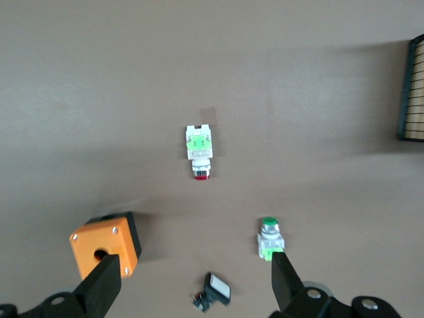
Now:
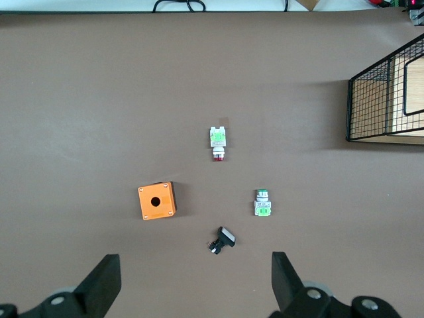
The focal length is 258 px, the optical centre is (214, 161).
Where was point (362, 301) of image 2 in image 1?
on the gripper
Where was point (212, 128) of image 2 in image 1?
[190, 127]
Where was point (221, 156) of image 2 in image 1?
[205, 173]
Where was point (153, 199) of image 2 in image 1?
[96, 252]
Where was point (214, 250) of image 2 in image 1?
[200, 306]
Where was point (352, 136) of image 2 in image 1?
[409, 134]
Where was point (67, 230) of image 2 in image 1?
out of view
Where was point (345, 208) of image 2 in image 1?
[388, 237]
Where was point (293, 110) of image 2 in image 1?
[319, 94]
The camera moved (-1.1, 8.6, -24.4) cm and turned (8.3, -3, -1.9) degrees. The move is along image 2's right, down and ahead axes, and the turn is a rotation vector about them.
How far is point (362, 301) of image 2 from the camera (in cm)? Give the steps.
Match in image 1: it moves with the camera, so can't triangulate
Depth by eye: about 9.9 cm
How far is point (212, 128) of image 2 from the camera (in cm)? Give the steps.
Match in image 1: (190, 127)
Lens distortion: small
Without the rotation = (190, 127) rotated by (-8.3, 3, 1.9) degrees = (204, 164)
Parallax in y = 164 - 128 = 36 px
Pixels from centre = 164 - 161 = 3 px
Depth = (focal length * move down - pixels from centre * move ahead) / parallax = (258 * 8.6 - 3 * (-24.4)) / 36 = (2218.8 - (-73.2)) / 36 = 2292 / 36 = 63.7 cm
